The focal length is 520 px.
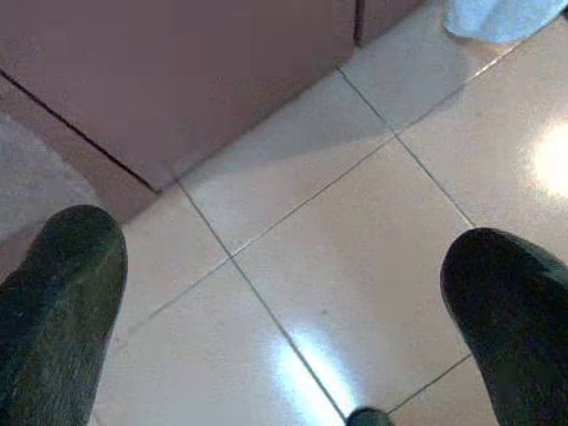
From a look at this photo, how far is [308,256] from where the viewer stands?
74.1 cm

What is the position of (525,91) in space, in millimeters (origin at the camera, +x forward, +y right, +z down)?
(749, 339, -171)

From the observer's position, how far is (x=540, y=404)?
0.076m

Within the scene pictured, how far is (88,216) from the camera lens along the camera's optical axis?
95 mm

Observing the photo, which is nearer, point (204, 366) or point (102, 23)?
point (102, 23)

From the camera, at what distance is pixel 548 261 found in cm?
8.5

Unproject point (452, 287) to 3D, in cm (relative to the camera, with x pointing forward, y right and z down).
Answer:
(10.4, 3.3, 1.5)

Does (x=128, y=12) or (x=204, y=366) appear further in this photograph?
(x=204, y=366)

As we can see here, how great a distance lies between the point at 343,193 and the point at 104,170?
1.106 ft

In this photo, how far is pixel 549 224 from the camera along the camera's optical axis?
70.9 cm

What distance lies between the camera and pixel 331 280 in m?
0.729

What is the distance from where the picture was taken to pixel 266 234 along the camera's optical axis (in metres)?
0.757

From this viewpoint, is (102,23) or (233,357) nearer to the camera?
(102,23)

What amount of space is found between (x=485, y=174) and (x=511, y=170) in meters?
0.034

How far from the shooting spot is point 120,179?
0.638m

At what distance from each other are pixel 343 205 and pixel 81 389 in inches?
26.80

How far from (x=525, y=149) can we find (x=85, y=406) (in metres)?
0.757

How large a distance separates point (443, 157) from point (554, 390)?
0.714m

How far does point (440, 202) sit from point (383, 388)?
0.264 m

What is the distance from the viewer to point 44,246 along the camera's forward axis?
0.083m

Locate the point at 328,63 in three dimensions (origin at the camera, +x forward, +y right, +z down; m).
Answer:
(0.722, 0.059, -0.206)
